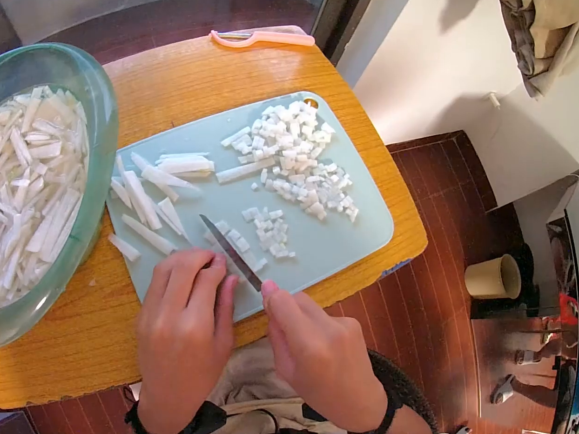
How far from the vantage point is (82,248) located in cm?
15.5

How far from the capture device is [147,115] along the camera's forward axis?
0.980ft

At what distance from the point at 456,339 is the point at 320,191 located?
1.364m

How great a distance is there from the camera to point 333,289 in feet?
0.976

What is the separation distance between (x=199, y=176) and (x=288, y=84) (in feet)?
0.599

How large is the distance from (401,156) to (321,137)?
1254 millimetres

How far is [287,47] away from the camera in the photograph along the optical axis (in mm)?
380

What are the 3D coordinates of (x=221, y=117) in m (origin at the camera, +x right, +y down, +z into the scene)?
(-0.075, -0.116, 0.313)

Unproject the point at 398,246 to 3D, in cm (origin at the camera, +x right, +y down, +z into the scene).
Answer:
(13.5, 3.4, 33.4)

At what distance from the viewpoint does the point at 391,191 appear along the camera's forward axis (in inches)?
13.90

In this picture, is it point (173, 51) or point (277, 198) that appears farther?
point (173, 51)

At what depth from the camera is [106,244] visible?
0.242m

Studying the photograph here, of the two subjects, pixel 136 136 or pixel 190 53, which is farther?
pixel 190 53

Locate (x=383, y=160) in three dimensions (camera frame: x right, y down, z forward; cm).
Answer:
(12.8, -7.5, 36.5)

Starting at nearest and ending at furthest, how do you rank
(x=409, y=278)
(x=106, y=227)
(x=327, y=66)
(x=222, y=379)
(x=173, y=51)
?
(x=106, y=227) < (x=173, y=51) < (x=327, y=66) < (x=222, y=379) < (x=409, y=278)

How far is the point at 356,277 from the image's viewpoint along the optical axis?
0.310 metres

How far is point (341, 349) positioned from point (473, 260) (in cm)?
158.4

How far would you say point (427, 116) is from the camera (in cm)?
126.0

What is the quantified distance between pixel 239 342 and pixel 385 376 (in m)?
0.331

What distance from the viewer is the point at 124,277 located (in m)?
0.244

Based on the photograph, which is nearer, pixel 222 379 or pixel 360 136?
pixel 360 136

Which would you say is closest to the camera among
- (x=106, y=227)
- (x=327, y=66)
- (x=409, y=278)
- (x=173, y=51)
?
(x=106, y=227)

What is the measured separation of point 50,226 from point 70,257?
0.229ft
